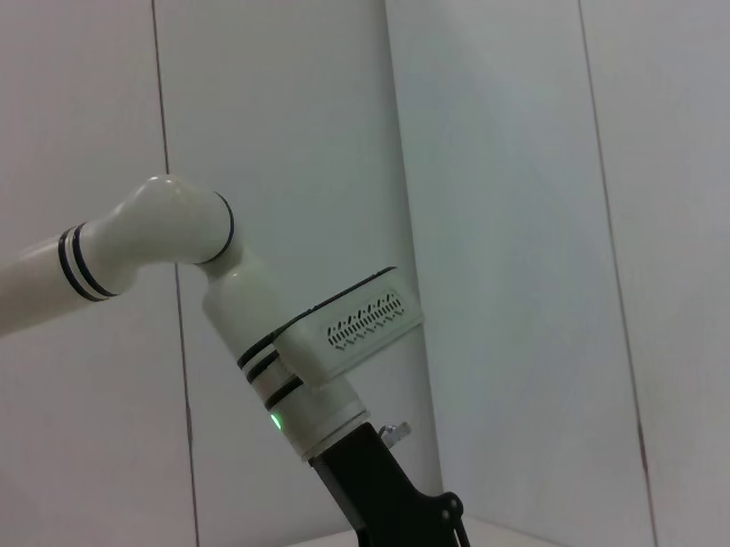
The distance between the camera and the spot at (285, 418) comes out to 17.4 inches.
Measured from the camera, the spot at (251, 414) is 37.4 inches away.
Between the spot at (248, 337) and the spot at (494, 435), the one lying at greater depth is the spot at (494, 435).
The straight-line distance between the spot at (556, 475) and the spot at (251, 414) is 16.1 inches.
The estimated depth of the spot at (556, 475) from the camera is 31.3 inches.
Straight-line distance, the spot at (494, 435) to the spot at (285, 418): 20.6 inches.
